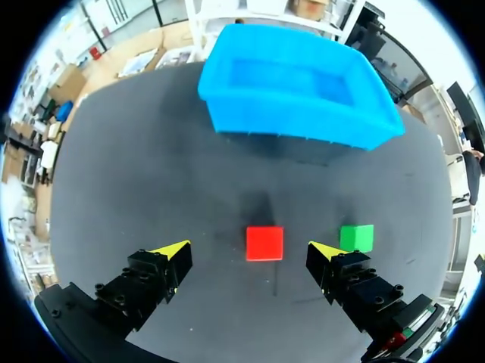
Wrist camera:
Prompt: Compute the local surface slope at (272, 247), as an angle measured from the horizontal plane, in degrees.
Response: 2 degrees

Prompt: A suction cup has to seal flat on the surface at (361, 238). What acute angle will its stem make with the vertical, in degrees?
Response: 2 degrees

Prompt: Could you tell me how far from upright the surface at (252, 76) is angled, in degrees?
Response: 87 degrees

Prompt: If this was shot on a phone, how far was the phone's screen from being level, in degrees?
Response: 13 degrees

